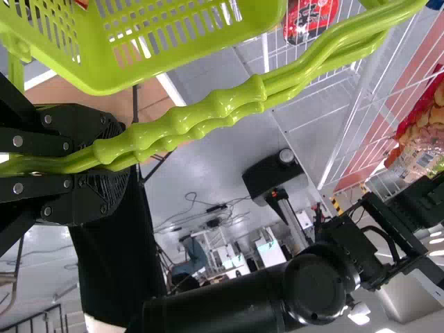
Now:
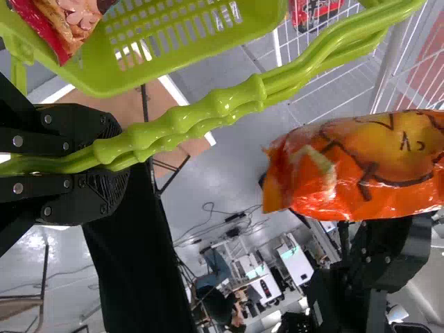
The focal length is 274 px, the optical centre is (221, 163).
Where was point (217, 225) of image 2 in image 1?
[198, 215]
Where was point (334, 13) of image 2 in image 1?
[322, 29]
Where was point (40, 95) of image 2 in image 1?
[28, 73]
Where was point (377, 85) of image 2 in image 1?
[350, 111]
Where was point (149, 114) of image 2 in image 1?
[138, 102]
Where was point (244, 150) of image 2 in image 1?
[230, 144]
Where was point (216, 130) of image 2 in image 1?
hidden
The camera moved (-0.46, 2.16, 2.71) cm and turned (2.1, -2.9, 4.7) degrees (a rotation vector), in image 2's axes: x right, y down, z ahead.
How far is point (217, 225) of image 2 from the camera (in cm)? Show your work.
Same point in image 1: (198, 215)
Lens distortion: small
Without the rotation = (198, 215) rotated by (-2.1, 2.9, -4.7) degrees = (217, 226)
Parallax in y = 226 - 225 = 1 px, too small to triangulate
Depth by eye ~ 316.4 cm
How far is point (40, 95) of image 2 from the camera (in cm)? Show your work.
Same point in image 1: (28, 73)
Lens distortion: small
Without the rotation = (28, 73) rotated by (-2.1, 2.9, -4.7) degrees = (44, 102)
Parallax in y = 102 - 95 = 7 px, too small to triangulate
Depth by eye ~ 108.0 cm
